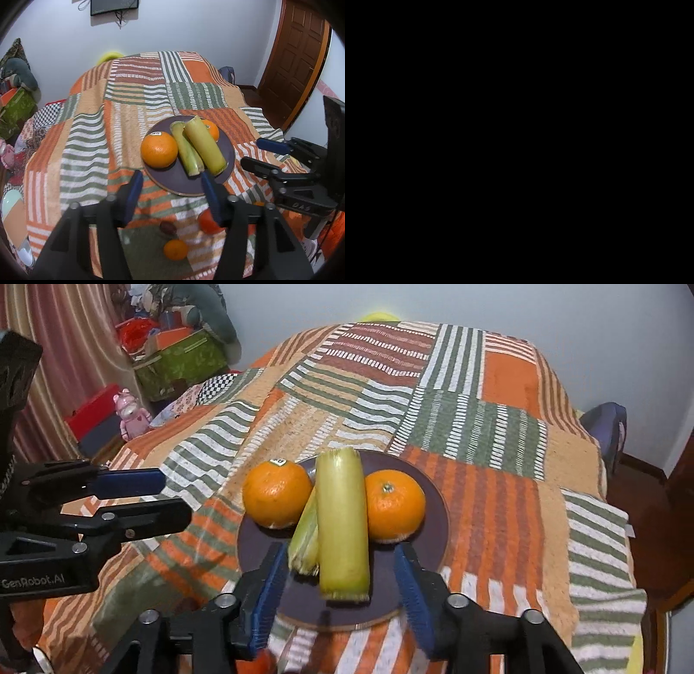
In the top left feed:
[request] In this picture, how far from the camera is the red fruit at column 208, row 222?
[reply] 6.0 in
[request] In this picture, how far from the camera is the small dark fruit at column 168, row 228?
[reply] 6.3 in
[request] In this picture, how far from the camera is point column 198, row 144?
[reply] 8.6 in
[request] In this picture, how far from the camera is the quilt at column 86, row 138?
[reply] 10.5 in
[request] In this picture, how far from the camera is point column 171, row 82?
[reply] 17.1 in
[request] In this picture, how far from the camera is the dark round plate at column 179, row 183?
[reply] 8.7 in
